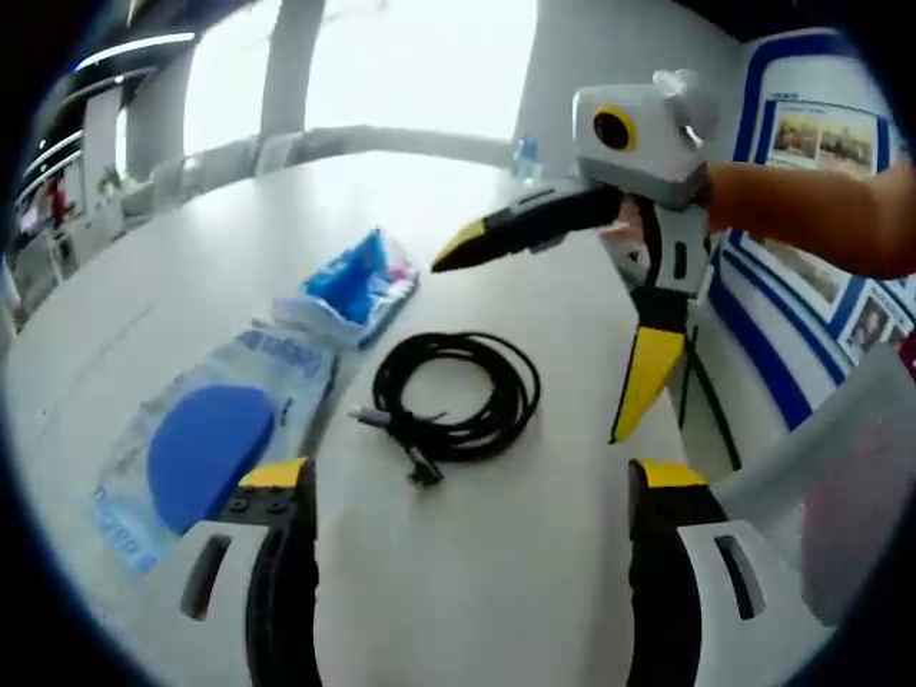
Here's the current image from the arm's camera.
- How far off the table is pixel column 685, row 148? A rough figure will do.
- roughly 19 cm
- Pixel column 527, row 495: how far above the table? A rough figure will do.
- roughly 0 cm
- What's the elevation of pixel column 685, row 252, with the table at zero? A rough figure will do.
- roughly 14 cm
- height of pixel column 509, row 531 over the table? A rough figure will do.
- roughly 0 cm
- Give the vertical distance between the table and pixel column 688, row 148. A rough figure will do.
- roughly 19 cm
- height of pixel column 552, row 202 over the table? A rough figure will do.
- roughly 13 cm
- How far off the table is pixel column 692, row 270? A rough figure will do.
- roughly 13 cm
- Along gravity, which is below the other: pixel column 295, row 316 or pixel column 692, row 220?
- pixel column 295, row 316
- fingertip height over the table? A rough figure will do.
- roughly 5 cm
